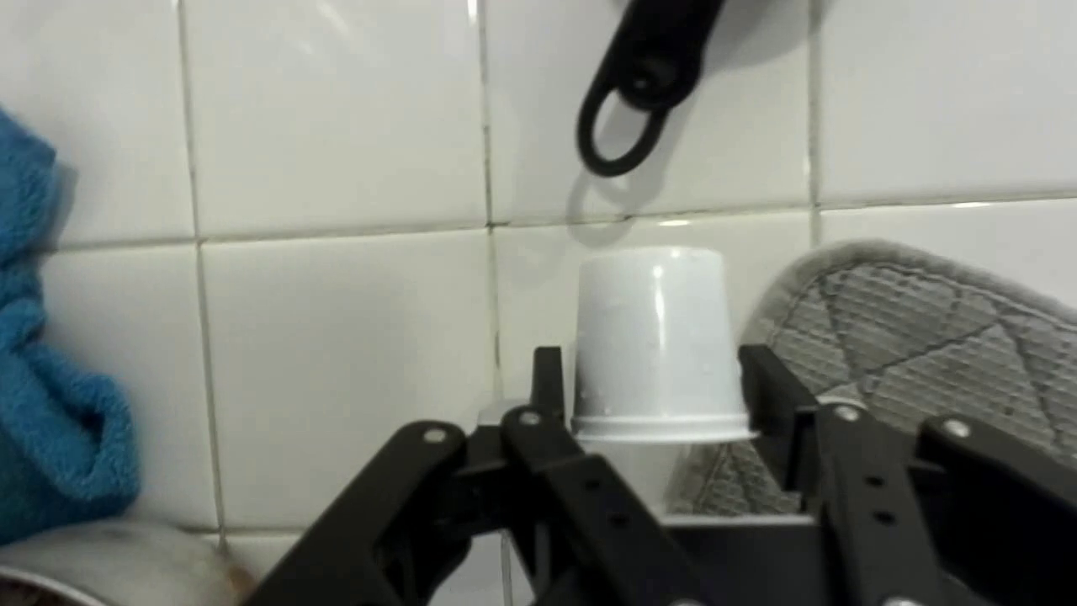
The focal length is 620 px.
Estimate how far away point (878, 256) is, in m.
0.200
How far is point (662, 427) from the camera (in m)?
0.150
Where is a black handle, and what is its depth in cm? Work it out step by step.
Location: (652, 71)
Endpoints: (602, 60), (684, 99)
Span in the image = √((684 - 602)² + (99 - 60)²) = 91 px
Real span ≈ 2.5 cm
Depth = focal length × real span / span in the image = 620 × 2.5 / 91 = 17.0 cm
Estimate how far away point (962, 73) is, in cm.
20.1
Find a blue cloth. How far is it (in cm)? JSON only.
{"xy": [58, 403], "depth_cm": 22.3}
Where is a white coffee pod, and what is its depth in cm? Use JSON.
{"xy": [660, 346], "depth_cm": 15.9}
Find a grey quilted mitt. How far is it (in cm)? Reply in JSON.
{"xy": [919, 337], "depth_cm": 20.0}
